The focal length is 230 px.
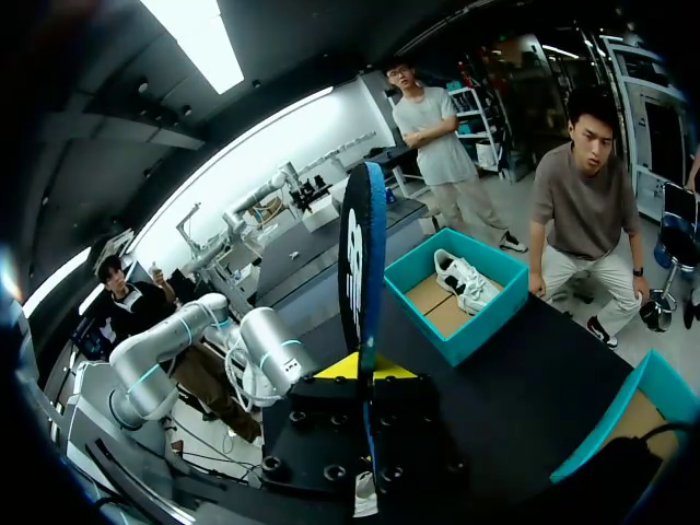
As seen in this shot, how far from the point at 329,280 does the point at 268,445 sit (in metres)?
0.929

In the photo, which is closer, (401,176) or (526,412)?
(526,412)

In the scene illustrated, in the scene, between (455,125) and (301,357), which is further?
(455,125)

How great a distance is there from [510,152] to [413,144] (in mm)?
2128

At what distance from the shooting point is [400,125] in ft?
4.563

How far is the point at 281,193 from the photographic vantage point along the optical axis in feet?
13.491

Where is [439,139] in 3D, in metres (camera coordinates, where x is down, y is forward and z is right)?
(-0.878, 1.324, 0.485)

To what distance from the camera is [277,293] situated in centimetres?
137.4

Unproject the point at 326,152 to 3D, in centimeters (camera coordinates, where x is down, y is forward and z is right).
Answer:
(-240.1, 425.1, -84.2)

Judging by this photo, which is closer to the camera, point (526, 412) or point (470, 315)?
point (526, 412)

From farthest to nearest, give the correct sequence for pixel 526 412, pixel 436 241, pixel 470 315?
1. pixel 436 241
2. pixel 470 315
3. pixel 526 412

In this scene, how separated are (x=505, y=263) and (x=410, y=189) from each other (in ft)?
12.034

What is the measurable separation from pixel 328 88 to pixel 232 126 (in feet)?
6.801

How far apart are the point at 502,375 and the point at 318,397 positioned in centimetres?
55.4

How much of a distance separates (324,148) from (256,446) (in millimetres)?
4890

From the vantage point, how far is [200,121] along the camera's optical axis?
279.1 cm

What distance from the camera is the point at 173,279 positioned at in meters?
3.598

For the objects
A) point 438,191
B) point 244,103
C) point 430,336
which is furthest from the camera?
point 244,103

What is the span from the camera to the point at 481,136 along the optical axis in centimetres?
261.7

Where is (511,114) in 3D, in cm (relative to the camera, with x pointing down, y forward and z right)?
(-222.7, 225.2, 206.8)

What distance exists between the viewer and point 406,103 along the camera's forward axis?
1.295 meters

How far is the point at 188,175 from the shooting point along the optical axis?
3.270m

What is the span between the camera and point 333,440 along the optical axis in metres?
0.060
